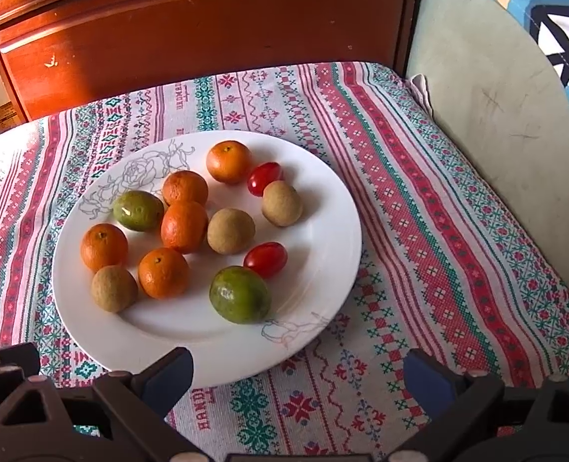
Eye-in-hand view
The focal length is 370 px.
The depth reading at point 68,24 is 0.279 m.
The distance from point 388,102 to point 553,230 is 0.196 m.
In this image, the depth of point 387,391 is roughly 0.175 m.
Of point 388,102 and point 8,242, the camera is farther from point 388,102.
